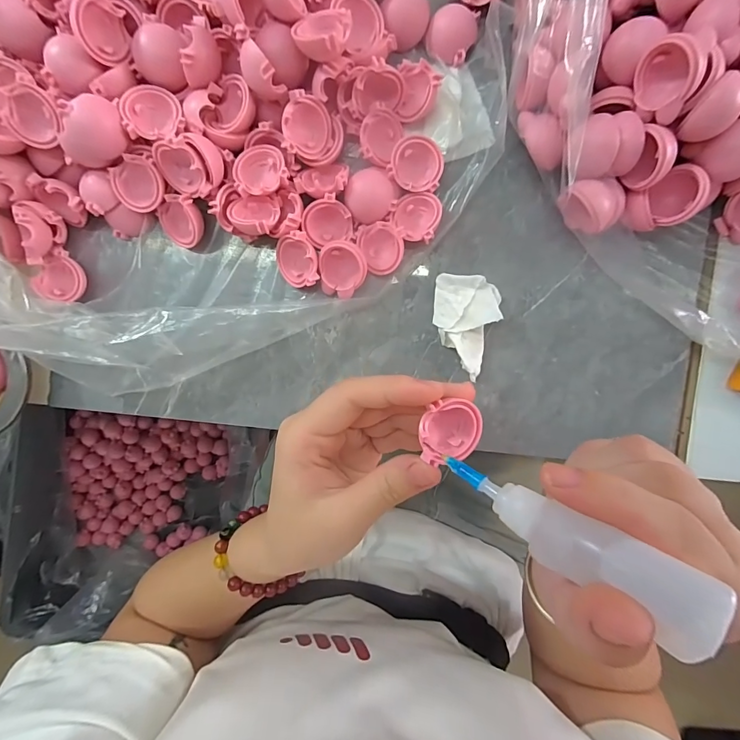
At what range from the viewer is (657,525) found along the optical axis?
11.6cm

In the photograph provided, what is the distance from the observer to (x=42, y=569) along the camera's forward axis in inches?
28.47

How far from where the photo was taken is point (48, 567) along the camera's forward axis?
0.731 m

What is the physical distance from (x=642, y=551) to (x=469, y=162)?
205mm

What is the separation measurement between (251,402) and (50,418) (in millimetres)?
640

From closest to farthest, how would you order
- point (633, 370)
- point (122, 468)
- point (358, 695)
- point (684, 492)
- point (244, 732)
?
1. point (684, 492)
2. point (244, 732)
3. point (358, 695)
4. point (633, 370)
5. point (122, 468)

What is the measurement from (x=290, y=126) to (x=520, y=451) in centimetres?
23.3

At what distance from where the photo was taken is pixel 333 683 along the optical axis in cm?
22.5

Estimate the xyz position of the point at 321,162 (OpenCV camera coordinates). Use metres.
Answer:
(-0.028, -0.120, 0.228)

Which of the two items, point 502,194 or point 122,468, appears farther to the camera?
point 122,468

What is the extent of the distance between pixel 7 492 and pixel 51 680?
0.620m

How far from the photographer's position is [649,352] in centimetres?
24.2

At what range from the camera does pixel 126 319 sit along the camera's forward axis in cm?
21.9

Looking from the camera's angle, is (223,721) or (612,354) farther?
(612,354)

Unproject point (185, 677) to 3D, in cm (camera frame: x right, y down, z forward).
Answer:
(-11.4, 19.0, 24.3)

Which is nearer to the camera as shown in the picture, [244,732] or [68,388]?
[244,732]

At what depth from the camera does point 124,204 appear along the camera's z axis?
0.230 metres

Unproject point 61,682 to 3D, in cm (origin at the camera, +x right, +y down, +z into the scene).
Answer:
(-17.3, 17.6, 22.2)

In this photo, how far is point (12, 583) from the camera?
684 mm

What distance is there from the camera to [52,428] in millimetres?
689

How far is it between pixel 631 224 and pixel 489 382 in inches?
4.61

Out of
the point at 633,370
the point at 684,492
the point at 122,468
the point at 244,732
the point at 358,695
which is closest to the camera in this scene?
the point at 684,492

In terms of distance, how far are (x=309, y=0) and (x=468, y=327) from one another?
0.194 m
